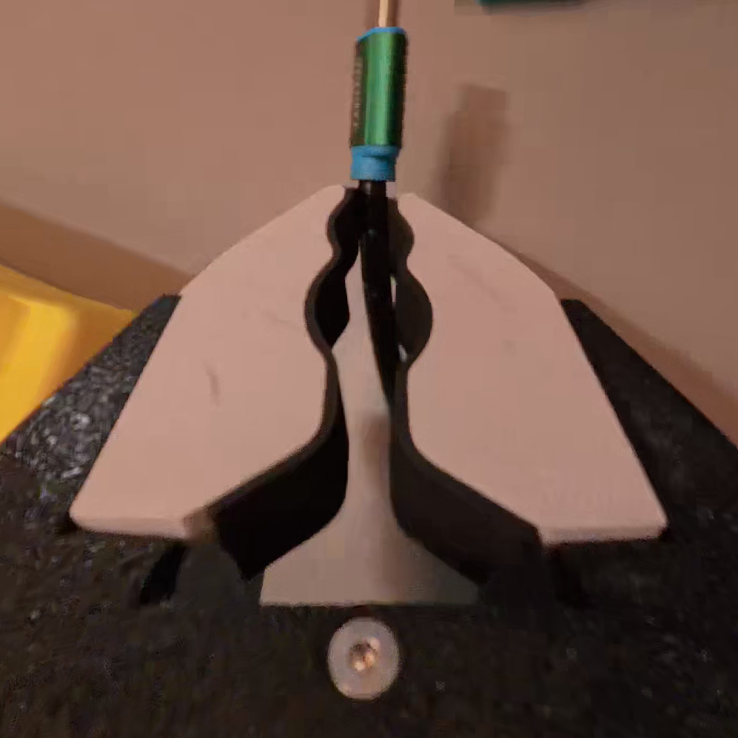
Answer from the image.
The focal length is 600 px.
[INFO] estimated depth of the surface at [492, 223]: 0.159 meters
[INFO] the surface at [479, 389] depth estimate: 0.080 meters
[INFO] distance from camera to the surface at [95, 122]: 0.203 meters
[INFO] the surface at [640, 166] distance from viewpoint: 0.148 meters
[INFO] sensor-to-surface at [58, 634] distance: 0.060 meters
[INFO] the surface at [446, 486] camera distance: 0.072 meters
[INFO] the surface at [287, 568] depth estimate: 0.176 meters
